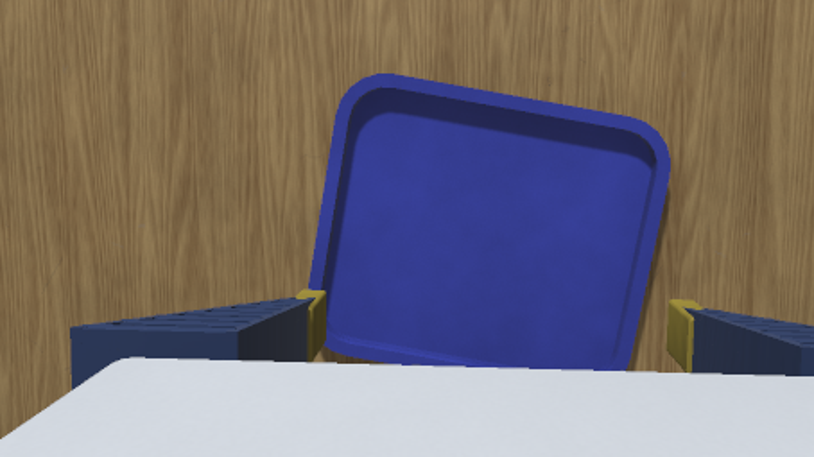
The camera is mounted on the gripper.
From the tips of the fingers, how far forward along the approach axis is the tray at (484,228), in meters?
0.113 m
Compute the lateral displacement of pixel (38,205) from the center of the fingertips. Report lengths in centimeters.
22.2 cm left
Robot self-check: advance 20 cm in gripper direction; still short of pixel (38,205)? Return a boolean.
false
